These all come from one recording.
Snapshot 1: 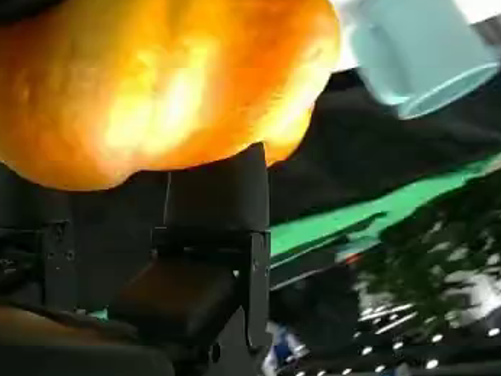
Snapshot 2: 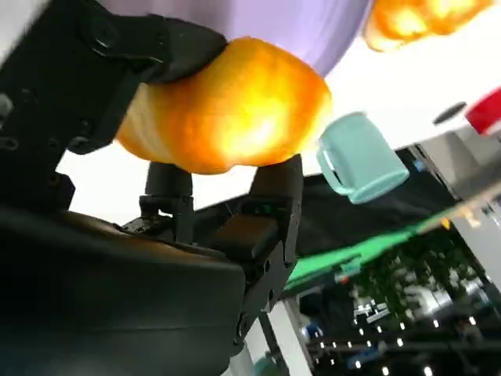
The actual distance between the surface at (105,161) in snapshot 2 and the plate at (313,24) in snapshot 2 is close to 21.6cm.
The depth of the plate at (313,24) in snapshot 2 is 22.5cm.
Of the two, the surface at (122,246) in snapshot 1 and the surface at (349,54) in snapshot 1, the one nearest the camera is the surface at (349,54) in snapshot 1.
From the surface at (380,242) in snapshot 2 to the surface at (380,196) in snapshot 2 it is 15.6cm.
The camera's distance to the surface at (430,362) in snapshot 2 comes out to 383.1cm.
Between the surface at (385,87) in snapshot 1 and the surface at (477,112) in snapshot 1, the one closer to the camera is the surface at (385,87) in snapshot 1.
